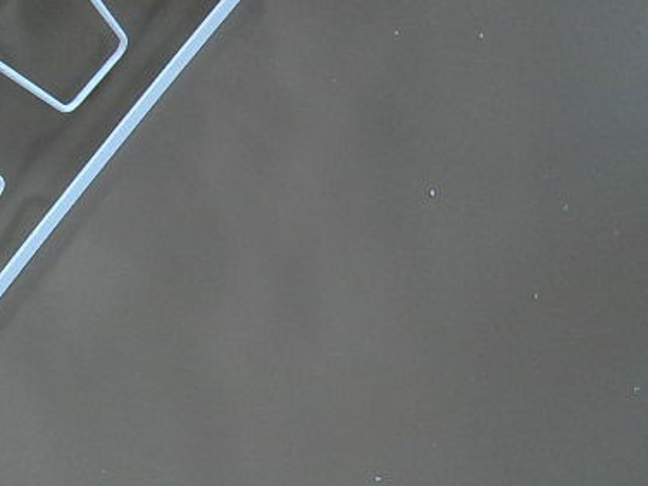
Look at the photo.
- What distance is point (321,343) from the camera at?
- 0.359 metres
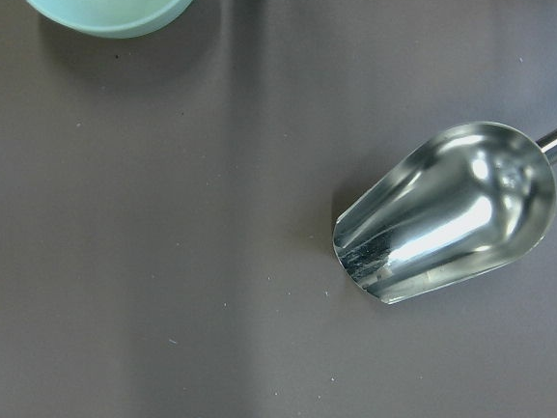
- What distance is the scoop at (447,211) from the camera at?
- 0.303 metres
